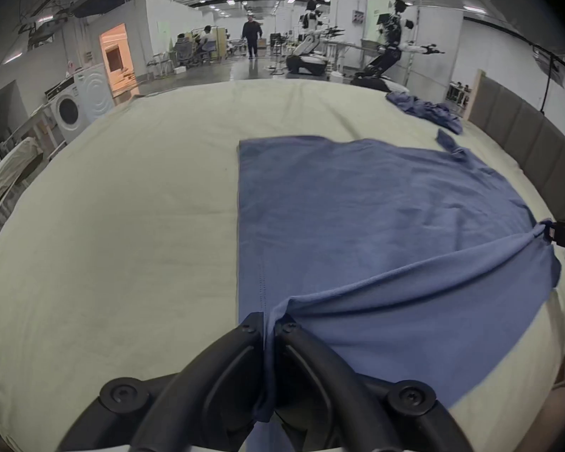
measured depth of point [406, 194] ... 221 millimetres
distance to point [140, 171] minus distance to point [281, 369] ... 148 millimetres
measured depth of point [194, 69] ... 4169 millimetres
point [337, 235] depth (from camera) ... 192 millimetres
point [139, 358] camera range ... 99 millimetres
point [236, 299] depth value ... 138 millimetres
3D distance between point [140, 171] and point [281, 369] ... 301 millimetres
